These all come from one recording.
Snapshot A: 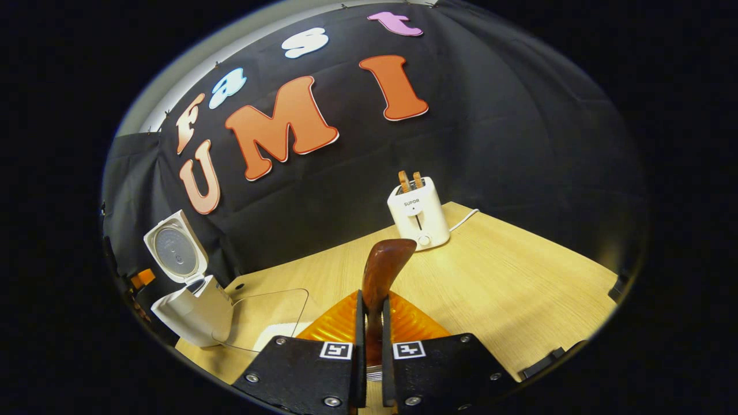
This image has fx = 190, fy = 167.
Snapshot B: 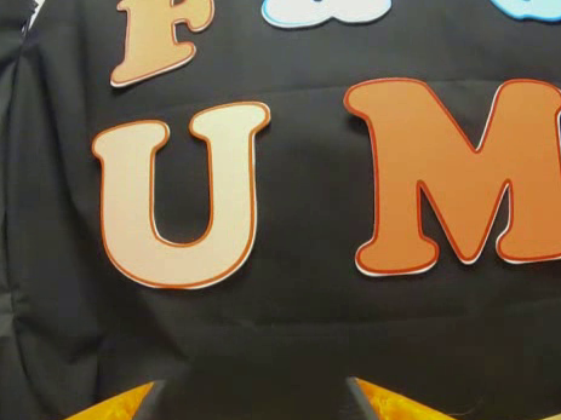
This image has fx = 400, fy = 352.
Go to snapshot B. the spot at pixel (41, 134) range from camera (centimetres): 75.7
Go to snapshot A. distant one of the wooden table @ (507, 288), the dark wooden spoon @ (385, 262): wooden table
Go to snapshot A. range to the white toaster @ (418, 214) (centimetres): 46.1
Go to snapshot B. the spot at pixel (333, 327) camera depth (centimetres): 56.3
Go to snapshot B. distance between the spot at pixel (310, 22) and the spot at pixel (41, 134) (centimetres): 64.7
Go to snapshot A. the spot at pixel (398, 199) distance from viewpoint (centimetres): 47.6
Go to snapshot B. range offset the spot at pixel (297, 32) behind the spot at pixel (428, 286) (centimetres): 8.5
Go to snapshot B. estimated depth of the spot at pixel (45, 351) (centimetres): 65.7
